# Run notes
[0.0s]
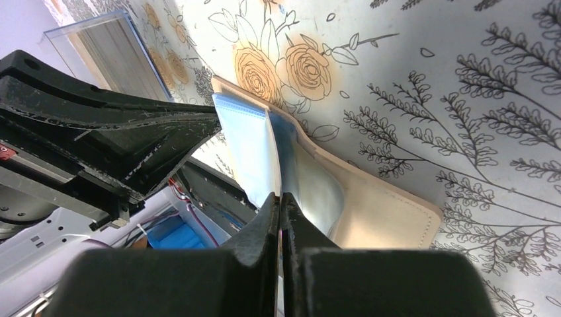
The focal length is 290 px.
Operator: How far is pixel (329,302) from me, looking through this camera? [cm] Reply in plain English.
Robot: Its depth is about 3.1 centimetres.
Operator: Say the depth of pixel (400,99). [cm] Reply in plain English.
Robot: Somewhere near 9.9 centimetres.
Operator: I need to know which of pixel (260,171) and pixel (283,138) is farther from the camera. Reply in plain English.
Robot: Farther: pixel (260,171)
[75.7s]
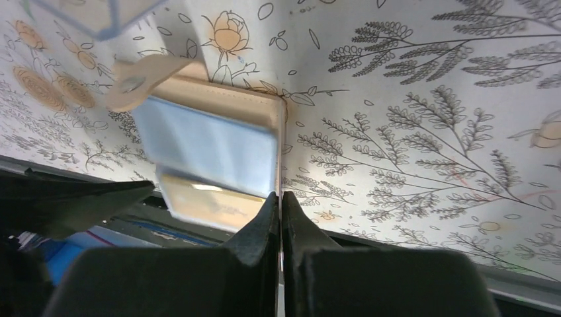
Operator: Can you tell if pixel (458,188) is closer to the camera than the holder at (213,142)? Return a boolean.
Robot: true
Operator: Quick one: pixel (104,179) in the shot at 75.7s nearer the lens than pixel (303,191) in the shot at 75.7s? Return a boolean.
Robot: false
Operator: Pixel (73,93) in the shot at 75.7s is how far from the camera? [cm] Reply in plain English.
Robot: Its depth is about 20.2 centimetres.
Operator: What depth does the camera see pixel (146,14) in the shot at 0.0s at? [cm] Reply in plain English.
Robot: About 21.5 centimetres.
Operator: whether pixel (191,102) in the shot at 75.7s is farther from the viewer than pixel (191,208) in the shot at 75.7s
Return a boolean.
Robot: false
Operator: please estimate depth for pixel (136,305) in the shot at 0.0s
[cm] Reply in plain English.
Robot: 3.0 centimetres from the camera.
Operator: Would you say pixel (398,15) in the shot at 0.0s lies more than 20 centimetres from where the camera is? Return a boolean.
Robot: false
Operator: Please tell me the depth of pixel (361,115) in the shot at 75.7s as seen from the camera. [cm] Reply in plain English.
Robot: 13.1 centimetres from the camera.
